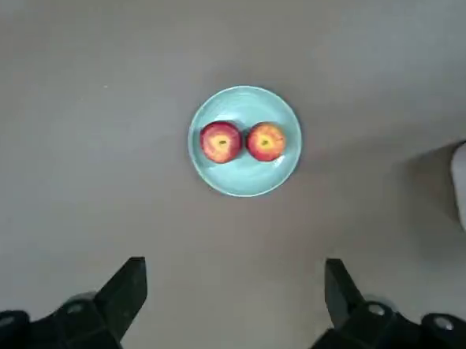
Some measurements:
Along the tool axis, the plate at column 246, row 179 sits beyond the tool tip by 41.6 centimetres.
